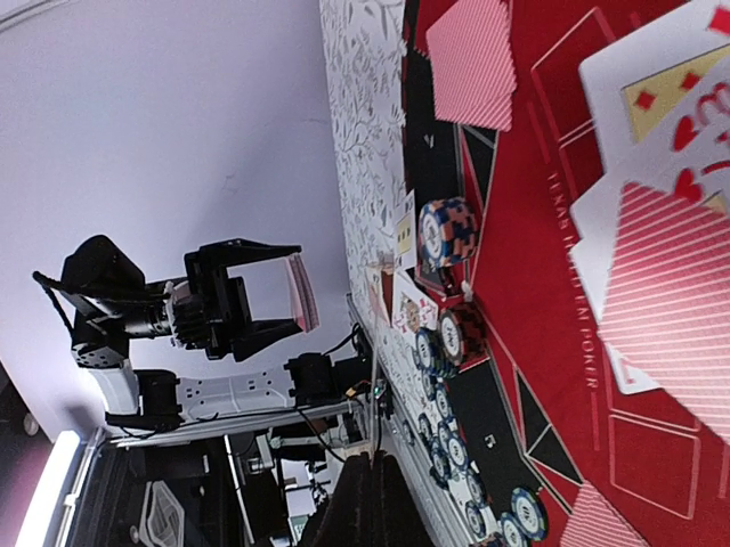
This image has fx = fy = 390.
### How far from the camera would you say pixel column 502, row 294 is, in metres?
Approx. 0.208 metres.

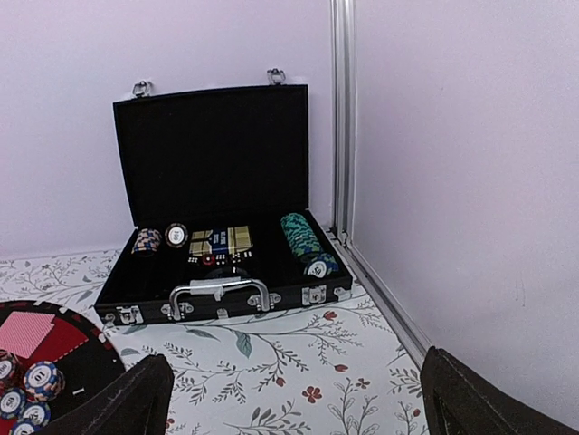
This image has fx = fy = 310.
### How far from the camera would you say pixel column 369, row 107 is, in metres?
Approx. 0.422 metres.

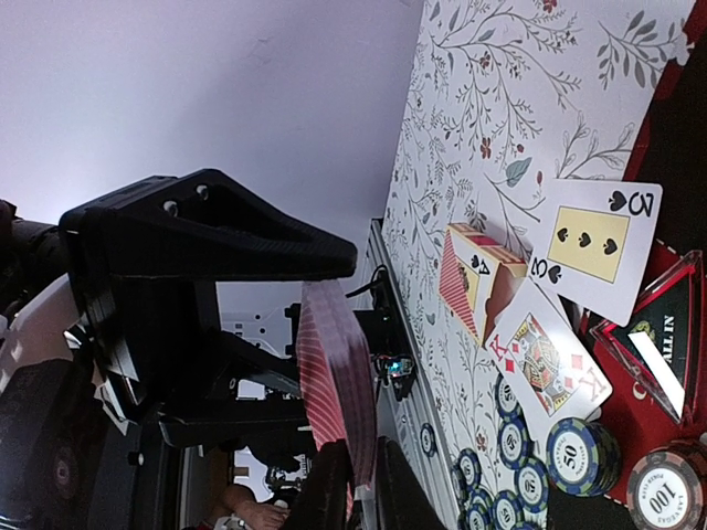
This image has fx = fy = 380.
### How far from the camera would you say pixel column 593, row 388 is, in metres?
Approx. 0.157 metres.

